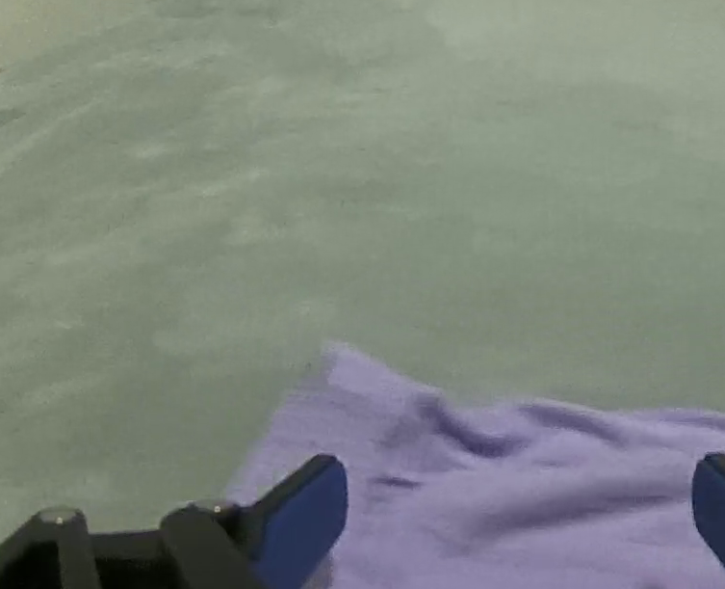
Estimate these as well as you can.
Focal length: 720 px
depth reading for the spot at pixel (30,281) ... 29.5 centimeters
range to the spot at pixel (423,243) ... 32.7 centimeters
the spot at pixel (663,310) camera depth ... 28.2 centimeters
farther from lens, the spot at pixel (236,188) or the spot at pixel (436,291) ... The spot at pixel (236,188)
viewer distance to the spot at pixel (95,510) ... 20.0 centimeters
